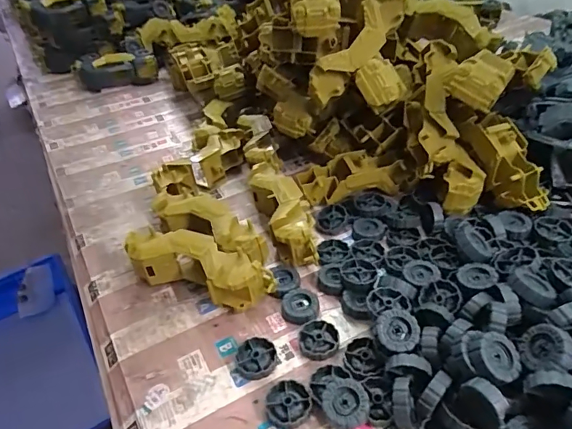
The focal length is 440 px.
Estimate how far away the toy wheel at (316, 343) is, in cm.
42.5
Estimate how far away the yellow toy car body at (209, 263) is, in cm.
48.1
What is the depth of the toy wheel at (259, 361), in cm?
41.6
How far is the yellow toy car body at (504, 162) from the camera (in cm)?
53.8
